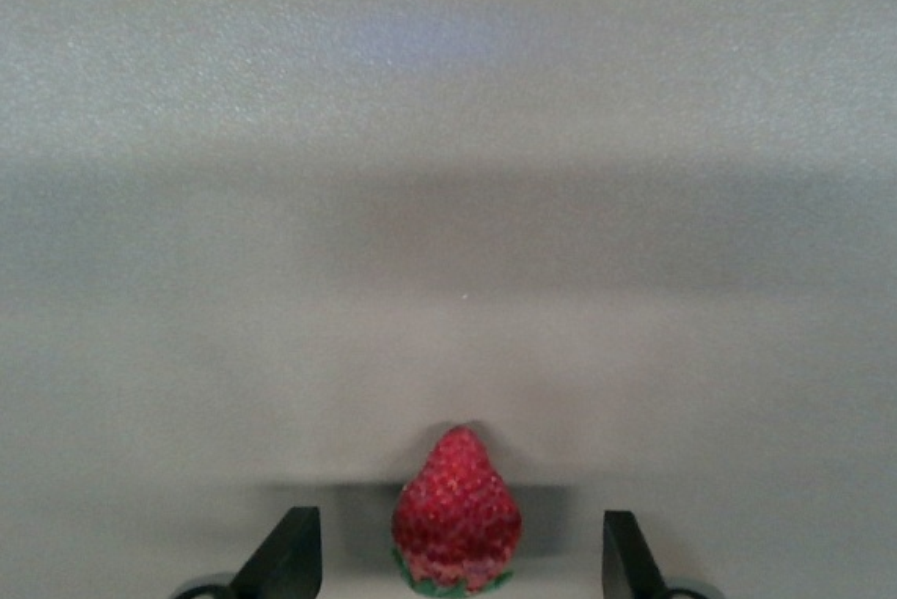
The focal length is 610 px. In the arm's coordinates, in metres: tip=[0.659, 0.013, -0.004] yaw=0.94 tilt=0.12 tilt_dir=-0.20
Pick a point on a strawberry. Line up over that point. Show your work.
Strawberry: pixel (456, 525)
Going straight down, the gripper lands at: (466, 533)
Offset right in the picture ≈ -0.002 m
Offset up in the picture ≈ 0.017 m
Picture right, in the arm's axes = (cos(yaw), sin(yaw)) = (cos(0.94), sin(0.94)) = (0.590, 0.808)
Picture up, in the arm's axes = (-sin(yaw), cos(yaw)) = (-0.808, 0.590)
Move = offset right × picture right + offset up × picture up = -0.002 × (0.590, 0.808) + 0.017 × (-0.808, 0.590) = (-0.015, 0.008) m
New position = tip + move = (0.659, 0.013) + (-0.015, 0.008) = (0.644, 0.021) m
Distance to move = √((-0.015)² + 0.008²) = 0.017 m
Lined up before moving (within 0.02 m)? 0.017 < 0.02, so yes
